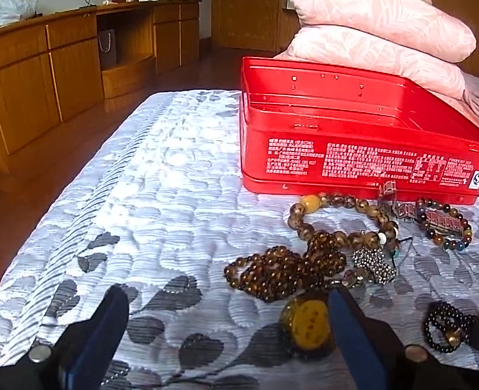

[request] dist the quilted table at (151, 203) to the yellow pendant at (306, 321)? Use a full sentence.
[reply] Measured in 3D, the distance from the quilted table at (151, 203) to the yellow pendant at (306, 321) is 0.14 metres.
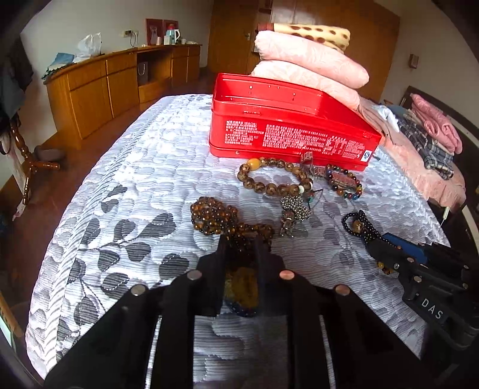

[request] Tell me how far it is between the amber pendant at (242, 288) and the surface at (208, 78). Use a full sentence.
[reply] The segment joining the amber pendant at (242, 288) and the surface at (208, 78) has a length of 3.46 metres.
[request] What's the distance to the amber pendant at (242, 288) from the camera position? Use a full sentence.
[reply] In camera coordinates, the amber pendant at (242, 288) has a depth of 0.10 metres.
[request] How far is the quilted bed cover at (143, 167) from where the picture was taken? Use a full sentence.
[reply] By my estimate, the quilted bed cover at (143, 167) is 0.19 metres from the camera.
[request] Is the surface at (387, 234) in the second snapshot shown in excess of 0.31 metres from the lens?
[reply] No.
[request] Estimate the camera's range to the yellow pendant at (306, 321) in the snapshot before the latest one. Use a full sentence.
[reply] By my estimate, the yellow pendant at (306, 321) in the snapshot before the latest one is 0.15 metres from the camera.
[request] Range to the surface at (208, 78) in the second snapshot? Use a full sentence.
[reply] The camera depth at the surface at (208, 78) in the second snapshot is 2.75 metres.
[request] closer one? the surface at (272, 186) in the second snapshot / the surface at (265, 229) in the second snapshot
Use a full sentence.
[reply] Between the surface at (272, 186) in the second snapshot and the surface at (265, 229) in the second snapshot, the lens is nearest to the surface at (265, 229) in the second snapshot.
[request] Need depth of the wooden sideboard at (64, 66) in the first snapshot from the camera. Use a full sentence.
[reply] The estimated depth of the wooden sideboard at (64, 66) in the first snapshot from the camera is 1.36 metres.
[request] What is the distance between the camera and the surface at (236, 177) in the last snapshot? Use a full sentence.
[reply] The distance from the camera to the surface at (236, 177) in the last snapshot is 0.19 metres.
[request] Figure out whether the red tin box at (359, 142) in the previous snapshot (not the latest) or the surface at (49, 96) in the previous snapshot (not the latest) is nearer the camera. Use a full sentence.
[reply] Between the surface at (49, 96) in the previous snapshot (not the latest) and the red tin box at (359, 142) in the previous snapshot (not the latest), the one that comes first in depth is the red tin box at (359, 142) in the previous snapshot (not the latest).
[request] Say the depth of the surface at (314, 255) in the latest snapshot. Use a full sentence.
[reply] In camera coordinates, the surface at (314, 255) in the latest snapshot has a depth of 0.14 metres.
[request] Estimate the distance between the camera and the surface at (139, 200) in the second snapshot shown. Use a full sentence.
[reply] Seen from the camera, the surface at (139, 200) in the second snapshot shown lies at a depth of 0.15 metres.
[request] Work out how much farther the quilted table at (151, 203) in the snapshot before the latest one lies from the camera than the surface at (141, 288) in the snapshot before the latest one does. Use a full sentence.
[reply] Behind the surface at (141, 288) in the snapshot before the latest one, at a greater camera distance, sits the quilted table at (151, 203) in the snapshot before the latest one, by 0.06 metres.
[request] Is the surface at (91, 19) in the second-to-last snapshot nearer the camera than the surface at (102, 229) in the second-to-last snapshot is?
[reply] No.
